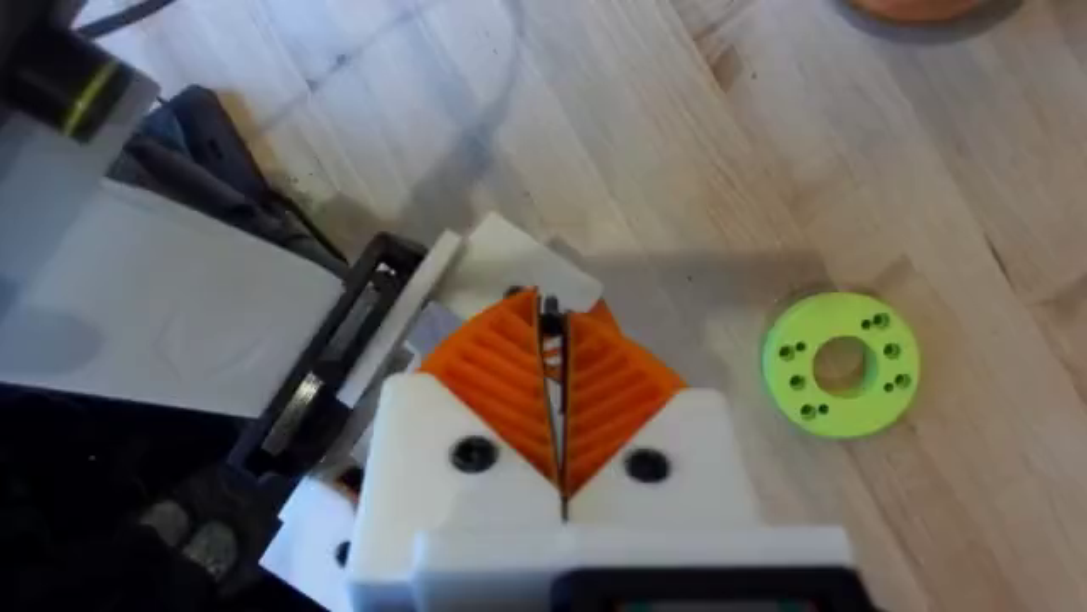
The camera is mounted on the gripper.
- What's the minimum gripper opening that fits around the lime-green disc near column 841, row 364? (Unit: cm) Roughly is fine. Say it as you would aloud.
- nine centimetres
